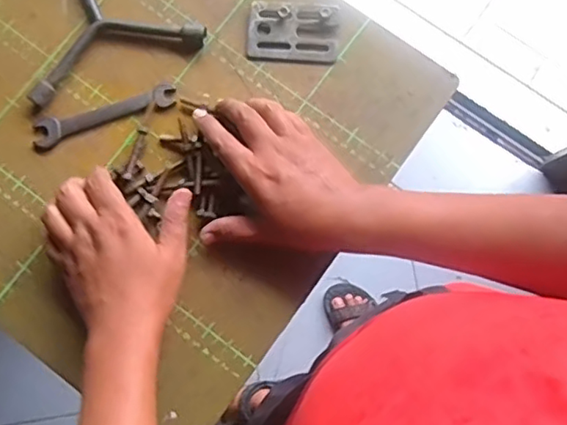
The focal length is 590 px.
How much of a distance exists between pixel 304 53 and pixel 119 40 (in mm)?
161

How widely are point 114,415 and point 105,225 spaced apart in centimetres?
13.5

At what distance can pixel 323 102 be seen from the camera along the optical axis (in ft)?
1.656

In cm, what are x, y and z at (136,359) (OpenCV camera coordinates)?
(-10.1, 10.0, 41.2)

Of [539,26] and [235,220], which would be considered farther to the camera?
[539,26]

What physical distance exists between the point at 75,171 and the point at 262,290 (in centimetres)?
18.8

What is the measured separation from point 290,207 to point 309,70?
0.454ft

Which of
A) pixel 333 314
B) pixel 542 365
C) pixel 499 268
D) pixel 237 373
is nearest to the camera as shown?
pixel 542 365

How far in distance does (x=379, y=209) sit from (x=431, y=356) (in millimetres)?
135

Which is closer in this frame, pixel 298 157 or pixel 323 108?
pixel 298 157

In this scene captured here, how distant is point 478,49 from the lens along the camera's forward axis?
1.445 meters

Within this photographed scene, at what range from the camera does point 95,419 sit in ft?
1.284

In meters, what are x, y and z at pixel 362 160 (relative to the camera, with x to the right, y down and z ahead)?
(0.068, -0.044, 0.500)

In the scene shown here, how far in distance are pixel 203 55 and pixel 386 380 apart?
32.1 cm

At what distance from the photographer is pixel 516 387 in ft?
0.906

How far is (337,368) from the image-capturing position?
0.393 metres

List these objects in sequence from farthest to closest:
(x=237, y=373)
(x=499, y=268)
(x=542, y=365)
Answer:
(x=237, y=373) → (x=499, y=268) → (x=542, y=365)

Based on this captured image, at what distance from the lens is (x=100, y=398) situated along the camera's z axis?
1.306 feet

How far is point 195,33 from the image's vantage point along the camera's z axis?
49.9 cm

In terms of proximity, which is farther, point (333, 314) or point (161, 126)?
point (333, 314)

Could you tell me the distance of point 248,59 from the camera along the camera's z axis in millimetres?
510

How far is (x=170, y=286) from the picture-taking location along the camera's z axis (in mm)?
442

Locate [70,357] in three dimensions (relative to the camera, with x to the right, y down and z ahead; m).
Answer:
(-0.170, 0.116, 0.481)
